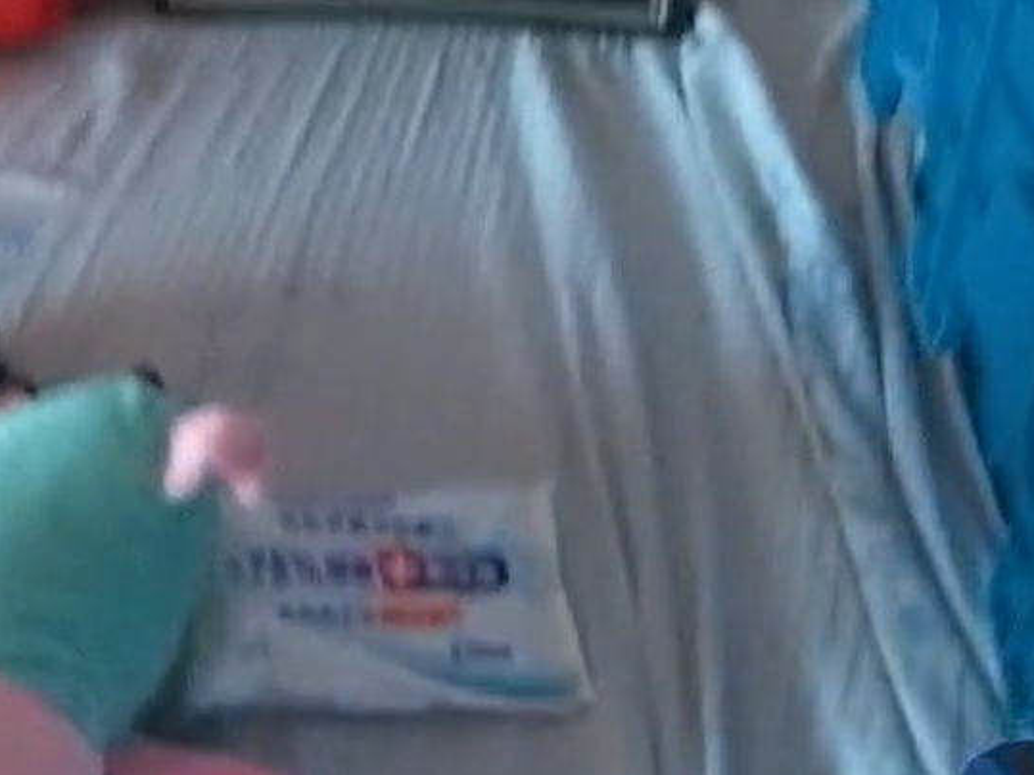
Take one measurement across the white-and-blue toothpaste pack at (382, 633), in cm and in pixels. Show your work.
Actual size ≈ 6.3 cm
Opposite edges: (379, 495), (385, 715)
Apparent size = √((385 − 379)² + (715 − 495)²) = 220 px
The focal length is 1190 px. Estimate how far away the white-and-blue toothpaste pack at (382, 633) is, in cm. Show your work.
Distance from the camera = focal length × actual size / apparent size = 1190 × 6.3 / 220 = 34.1 cm
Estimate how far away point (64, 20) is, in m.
0.543
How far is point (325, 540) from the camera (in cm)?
32.7
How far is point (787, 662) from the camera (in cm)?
32.7
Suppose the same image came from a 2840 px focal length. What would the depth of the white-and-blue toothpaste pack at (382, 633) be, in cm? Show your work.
Distance from the camera = focal length × actual size / apparent size = 2840 × 6.3 / 220 = 81.3 cm
